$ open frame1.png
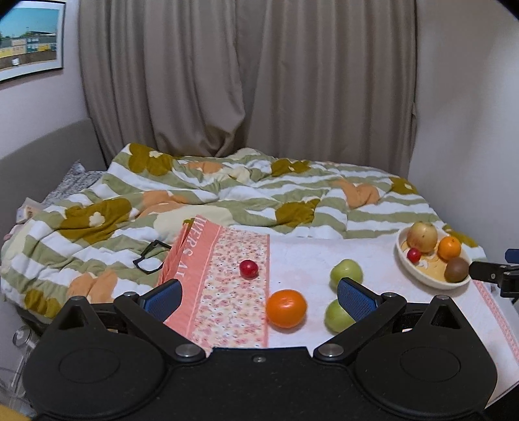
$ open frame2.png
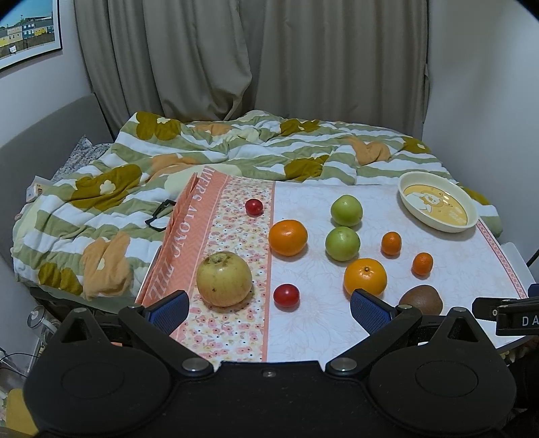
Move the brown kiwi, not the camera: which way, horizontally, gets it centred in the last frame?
Left
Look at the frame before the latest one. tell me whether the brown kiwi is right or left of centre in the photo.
Right
